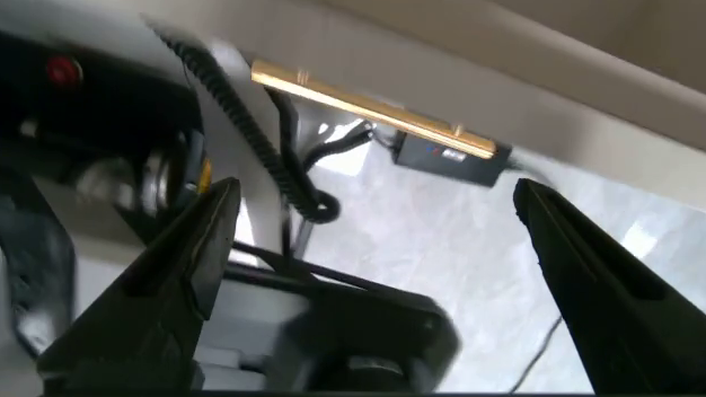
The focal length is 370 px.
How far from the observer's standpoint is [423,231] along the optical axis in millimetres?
810

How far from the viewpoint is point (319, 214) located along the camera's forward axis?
1.638 feet

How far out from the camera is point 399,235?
81.2cm

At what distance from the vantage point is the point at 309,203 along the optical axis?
47.7 centimetres

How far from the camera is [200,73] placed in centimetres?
35.4

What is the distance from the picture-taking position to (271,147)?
41.4 centimetres

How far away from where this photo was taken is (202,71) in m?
0.353

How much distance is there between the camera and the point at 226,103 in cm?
37.4

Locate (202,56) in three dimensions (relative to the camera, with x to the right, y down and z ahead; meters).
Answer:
(-0.143, -0.135, 0.348)

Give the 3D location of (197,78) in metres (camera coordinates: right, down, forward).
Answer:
(-0.153, -0.119, 0.361)

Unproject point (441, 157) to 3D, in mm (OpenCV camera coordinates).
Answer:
(162, -76, 675)

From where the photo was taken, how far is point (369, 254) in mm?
834
